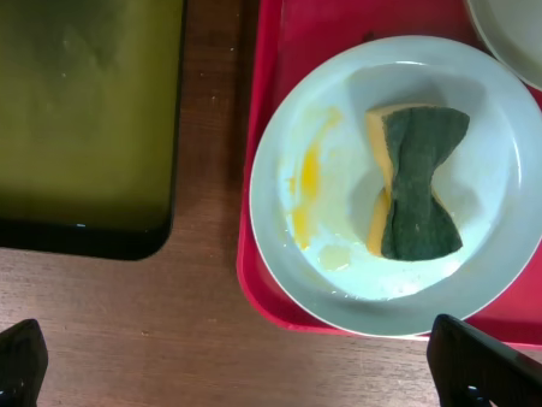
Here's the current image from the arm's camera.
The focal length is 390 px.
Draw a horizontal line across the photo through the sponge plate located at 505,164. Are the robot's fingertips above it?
No.
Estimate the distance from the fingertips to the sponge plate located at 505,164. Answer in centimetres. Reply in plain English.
The separation between the fingertips and the sponge plate located at 505,164 measures 24.1 cm.
